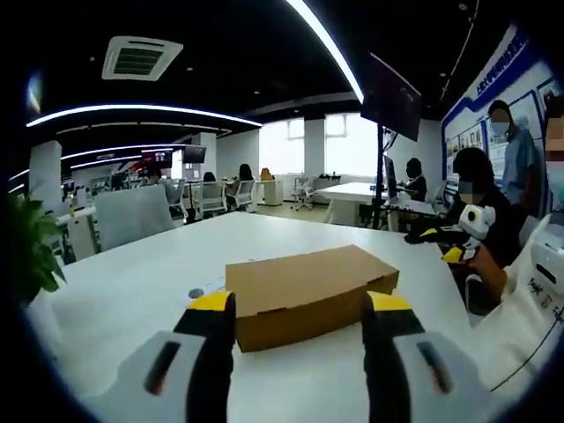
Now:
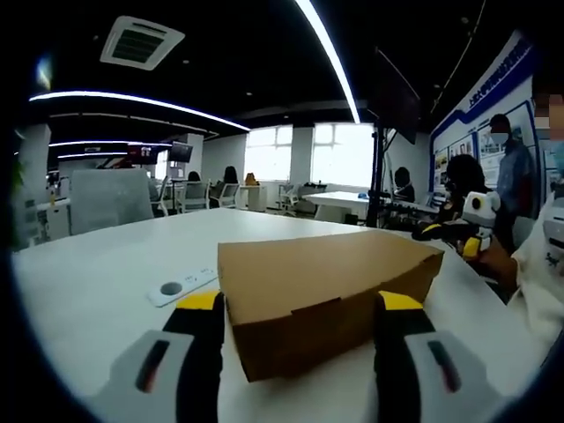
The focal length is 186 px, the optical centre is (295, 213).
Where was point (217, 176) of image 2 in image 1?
[232, 172]
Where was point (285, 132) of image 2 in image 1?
[296, 125]
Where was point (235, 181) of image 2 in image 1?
[250, 178]
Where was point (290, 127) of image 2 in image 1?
[301, 120]
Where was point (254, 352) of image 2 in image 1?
[242, 332]
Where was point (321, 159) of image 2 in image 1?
[334, 151]
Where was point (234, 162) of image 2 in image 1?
[249, 157]
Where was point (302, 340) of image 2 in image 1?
[269, 328]
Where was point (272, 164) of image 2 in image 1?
[286, 157]
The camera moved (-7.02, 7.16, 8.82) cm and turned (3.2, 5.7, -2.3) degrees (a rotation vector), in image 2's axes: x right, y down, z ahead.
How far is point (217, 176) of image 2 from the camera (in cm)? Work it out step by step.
In image 1: (232, 172)
Lens distortion: too large to triangulate
Depth ≈ 586.9 cm
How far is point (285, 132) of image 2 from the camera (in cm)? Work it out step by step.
In image 1: (296, 125)
Lens distortion: too large to triangulate
Depth ≈ 521.1 cm
